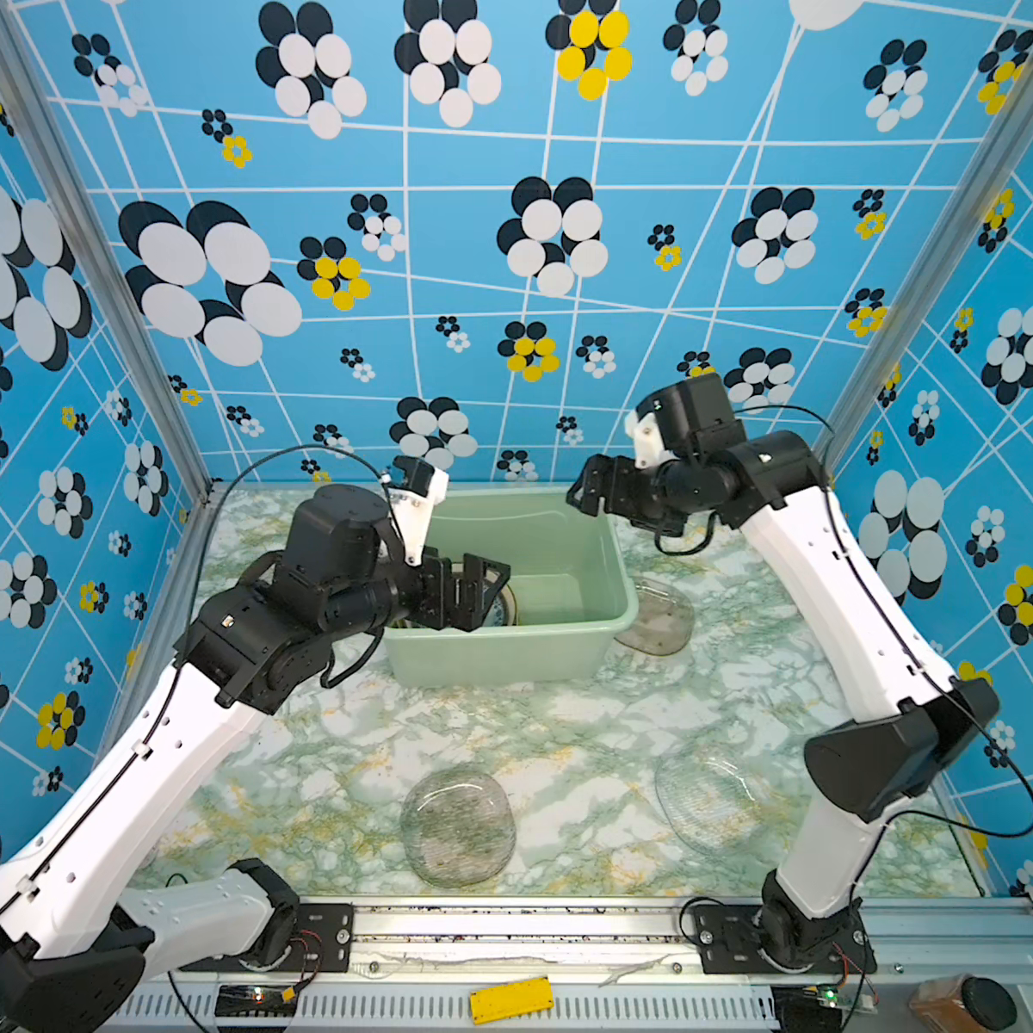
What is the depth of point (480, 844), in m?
0.822
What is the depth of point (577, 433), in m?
1.182
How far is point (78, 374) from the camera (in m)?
0.895
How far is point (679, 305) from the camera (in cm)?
98.7
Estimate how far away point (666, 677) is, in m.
0.973
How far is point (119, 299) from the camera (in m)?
0.937
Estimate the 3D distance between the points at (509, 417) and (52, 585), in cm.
75.7
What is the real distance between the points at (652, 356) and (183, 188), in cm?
74.0
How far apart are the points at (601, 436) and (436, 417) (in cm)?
31.3
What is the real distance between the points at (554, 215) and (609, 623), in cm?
57.0
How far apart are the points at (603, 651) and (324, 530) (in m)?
0.578
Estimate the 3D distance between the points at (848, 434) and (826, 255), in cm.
34.4
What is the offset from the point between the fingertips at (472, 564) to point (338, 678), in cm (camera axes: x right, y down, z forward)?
-11.5, 9.4, -10.7
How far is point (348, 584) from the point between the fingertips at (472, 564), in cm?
19.5
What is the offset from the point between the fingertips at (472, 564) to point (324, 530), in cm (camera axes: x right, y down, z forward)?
-10.5, -3.0, -21.0
